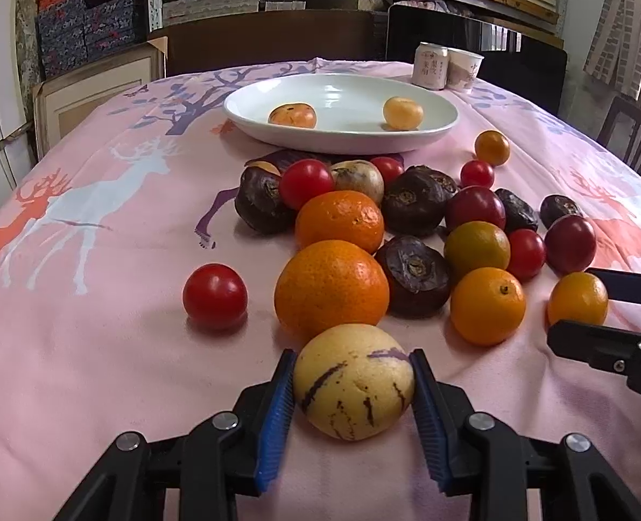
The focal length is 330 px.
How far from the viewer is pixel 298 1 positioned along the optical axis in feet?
3.38

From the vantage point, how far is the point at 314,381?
0.316ft

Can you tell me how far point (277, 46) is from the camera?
1.08 meters

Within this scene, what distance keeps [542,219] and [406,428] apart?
0.691ft

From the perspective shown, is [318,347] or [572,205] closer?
[318,347]

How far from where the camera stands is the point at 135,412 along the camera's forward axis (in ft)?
0.37

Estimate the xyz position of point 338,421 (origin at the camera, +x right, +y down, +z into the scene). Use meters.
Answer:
(0.005, 0.049, 0.092)

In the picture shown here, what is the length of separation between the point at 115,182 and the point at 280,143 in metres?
0.16

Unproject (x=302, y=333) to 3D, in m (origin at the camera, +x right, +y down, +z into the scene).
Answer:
(-0.007, 0.028, 0.126)

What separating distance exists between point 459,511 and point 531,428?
4.7 cm

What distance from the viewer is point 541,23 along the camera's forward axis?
1061mm

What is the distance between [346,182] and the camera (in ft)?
0.63

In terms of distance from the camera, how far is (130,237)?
20.0cm

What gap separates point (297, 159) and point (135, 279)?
170 millimetres

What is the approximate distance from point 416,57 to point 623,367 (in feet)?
2.01

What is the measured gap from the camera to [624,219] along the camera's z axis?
237 millimetres

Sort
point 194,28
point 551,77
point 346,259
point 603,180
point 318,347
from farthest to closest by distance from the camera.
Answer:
point 551,77 → point 194,28 → point 603,180 → point 346,259 → point 318,347

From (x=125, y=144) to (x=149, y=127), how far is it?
5.5 cm

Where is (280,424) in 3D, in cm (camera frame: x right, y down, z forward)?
(-1.2, 4.6, 8.5)

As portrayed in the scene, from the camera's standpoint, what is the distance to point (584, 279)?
13.2 cm

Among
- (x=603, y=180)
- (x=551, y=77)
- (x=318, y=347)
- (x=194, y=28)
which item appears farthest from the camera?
(x=551, y=77)

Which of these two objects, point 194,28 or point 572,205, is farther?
point 194,28

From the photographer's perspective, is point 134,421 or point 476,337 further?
point 476,337
